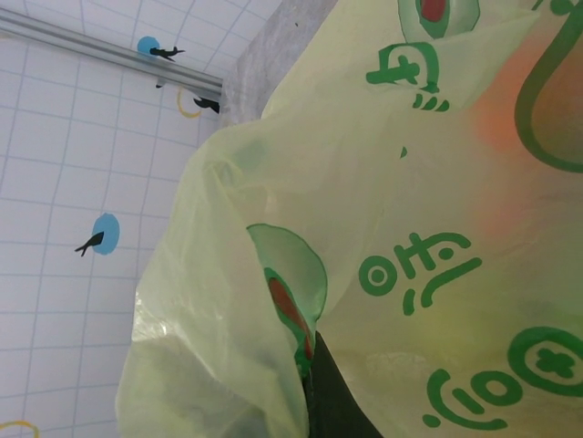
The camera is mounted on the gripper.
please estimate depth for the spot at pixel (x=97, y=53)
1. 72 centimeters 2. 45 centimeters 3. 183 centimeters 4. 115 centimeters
1

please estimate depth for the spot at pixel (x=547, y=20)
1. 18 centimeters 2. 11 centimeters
1

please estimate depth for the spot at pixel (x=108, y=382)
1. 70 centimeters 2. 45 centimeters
1

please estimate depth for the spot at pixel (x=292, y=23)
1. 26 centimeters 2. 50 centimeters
2

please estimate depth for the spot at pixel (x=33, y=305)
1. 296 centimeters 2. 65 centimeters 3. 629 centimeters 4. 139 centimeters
2

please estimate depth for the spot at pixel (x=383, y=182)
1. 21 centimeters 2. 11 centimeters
1

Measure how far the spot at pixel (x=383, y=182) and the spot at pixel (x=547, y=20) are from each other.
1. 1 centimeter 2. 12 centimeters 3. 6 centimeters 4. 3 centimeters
2

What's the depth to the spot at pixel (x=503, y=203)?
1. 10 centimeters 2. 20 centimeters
2

